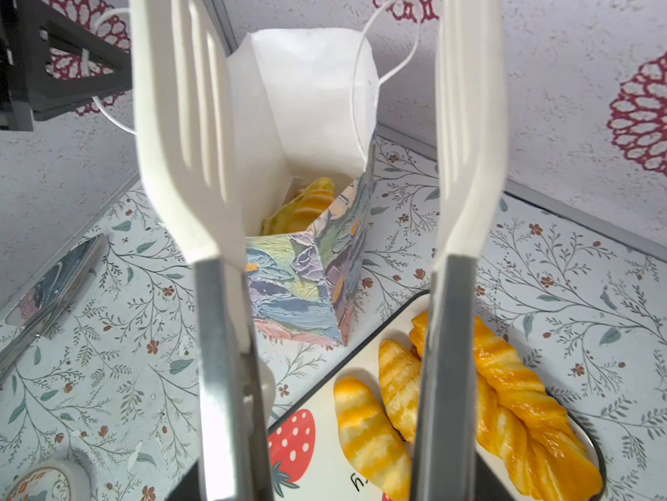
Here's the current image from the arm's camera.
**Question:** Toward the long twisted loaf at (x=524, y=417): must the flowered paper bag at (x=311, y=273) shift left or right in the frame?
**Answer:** right

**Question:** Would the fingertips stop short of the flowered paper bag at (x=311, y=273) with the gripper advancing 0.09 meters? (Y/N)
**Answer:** Y.

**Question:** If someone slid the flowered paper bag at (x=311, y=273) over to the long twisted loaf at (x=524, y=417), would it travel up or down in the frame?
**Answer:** down

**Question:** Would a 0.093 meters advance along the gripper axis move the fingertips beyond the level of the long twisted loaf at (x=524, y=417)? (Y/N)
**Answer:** N.

